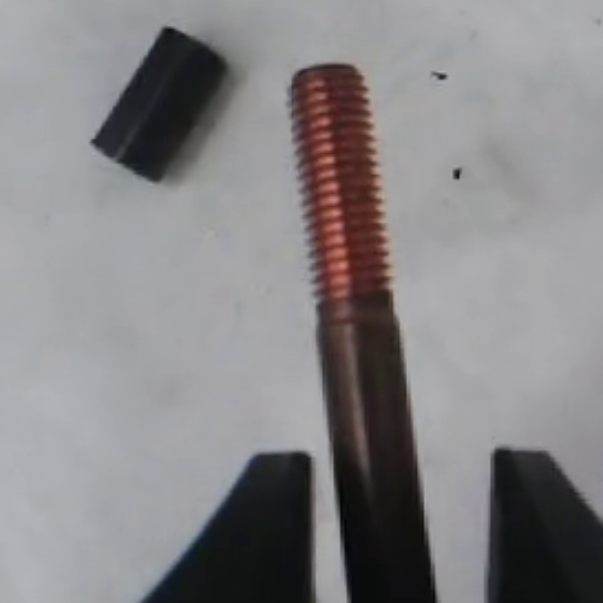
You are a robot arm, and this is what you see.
1. Calling sorted(objects, key=lambda o: o.y) on pixel coordinates with y pointing down, which is first, the spare sleeve @ (x=160, y=100) or the bolt @ (x=347, y=235)?
the spare sleeve
2. After turning the image 90 degrees clockwise, is the bolt @ (x=347, y=235) below or above the spare sleeve @ (x=160, y=100)?
below
3. In the OpenGL convention, where the camera looks down the negative z axis, which object has the more negative z value, the bolt @ (x=347, y=235) or the spare sleeve @ (x=160, y=100)?
the spare sleeve
4. If a crop box centered on the spare sleeve @ (x=160, y=100) were slid until it was centered on the bolt @ (x=347, y=235), would it slide right or left?
right
5. A laser rangefinder at the camera fires one pulse that strikes both the spare sleeve @ (x=160, y=100) and the bolt @ (x=347, y=235). Does the reflection off the spare sleeve @ (x=160, y=100) come back later?
yes
